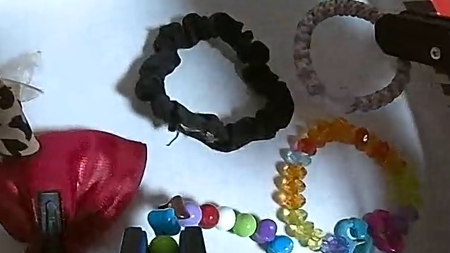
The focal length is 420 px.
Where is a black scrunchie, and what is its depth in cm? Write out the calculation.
Position in the image: (207, 129)
Edge pixels: (158, 33), (273, 138)
Size in the image = sqrt((273 - 158)^2 + (138 - 33)^2) = 156 px
Actual size ≈ 6.7 cm
Depth = focal length * actual size / size in the image = 420 * 6.7 / 156 = 18.0 cm
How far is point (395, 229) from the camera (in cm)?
17.0
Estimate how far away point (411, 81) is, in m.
0.200
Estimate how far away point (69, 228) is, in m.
0.138
